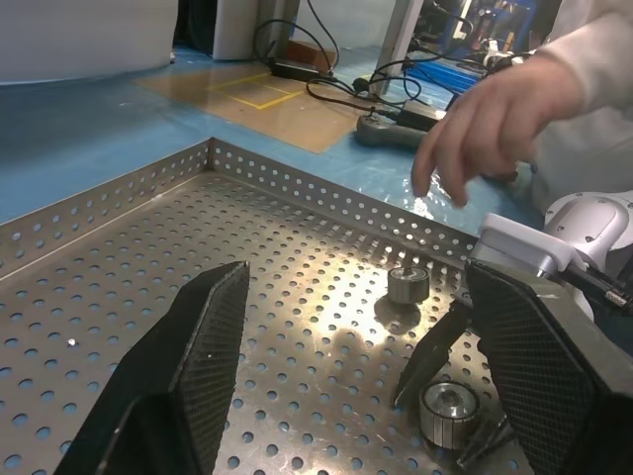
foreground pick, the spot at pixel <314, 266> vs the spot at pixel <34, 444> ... spot at pixel <34, 444>
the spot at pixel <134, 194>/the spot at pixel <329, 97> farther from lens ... spot at pixel <329, 97>
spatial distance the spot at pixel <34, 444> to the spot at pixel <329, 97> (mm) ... 776
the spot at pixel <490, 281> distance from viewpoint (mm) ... 93
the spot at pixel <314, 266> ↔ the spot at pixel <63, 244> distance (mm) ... 188
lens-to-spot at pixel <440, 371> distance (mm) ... 265
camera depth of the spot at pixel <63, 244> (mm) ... 276
